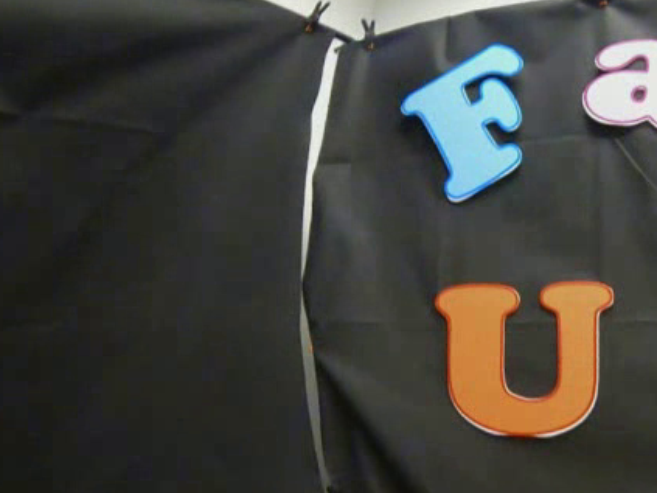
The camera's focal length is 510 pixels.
the surface at (584,330) range from camera - 70.2 cm
the surface at (403,328) depth - 91.3 cm
depth reading for the surface at (486,90) - 93.1 cm
measured distance the surface at (580,386) to the surface at (154,266) - 77.7 cm
direct distance the surface at (584,330)–the surface at (403,328) - 34.2 cm
viewer distance to the surface at (280,84) - 107.2 cm
deeper of the surface at (507,470) and the surface at (154,266) - the surface at (154,266)
the surface at (280,84) ↔ the surface at (486,90) distance - 45.5 cm
